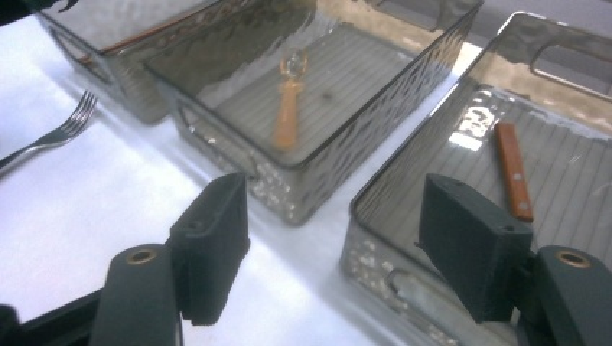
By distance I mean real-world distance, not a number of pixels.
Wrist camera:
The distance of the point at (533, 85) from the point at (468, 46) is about 10 cm.
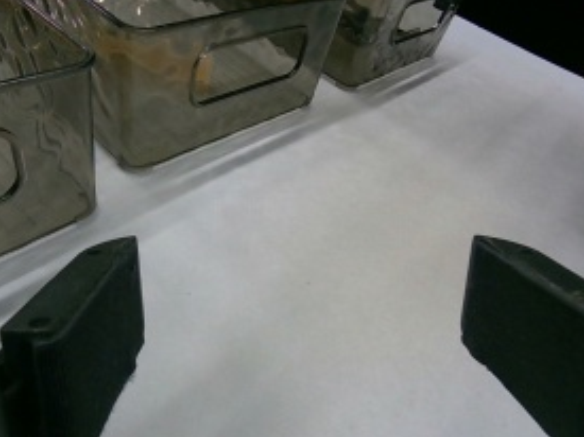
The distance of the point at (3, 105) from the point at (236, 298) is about 11 cm.
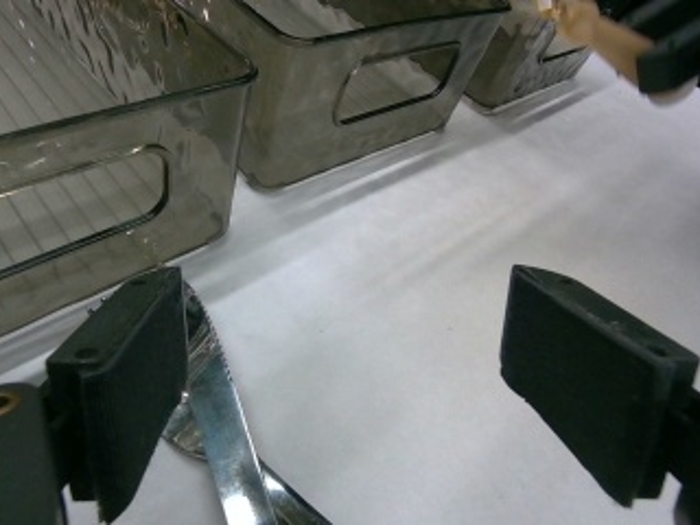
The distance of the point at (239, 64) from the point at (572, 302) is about 12 cm.
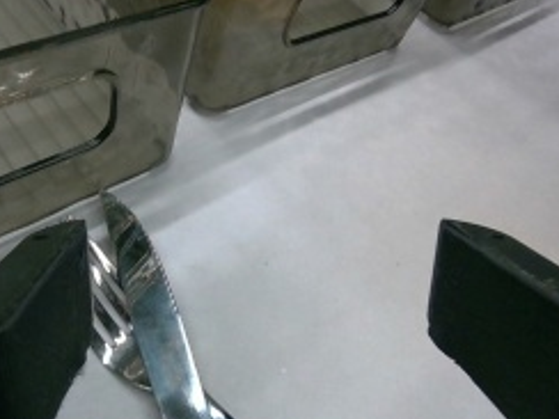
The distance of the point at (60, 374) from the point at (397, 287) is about 15 cm.
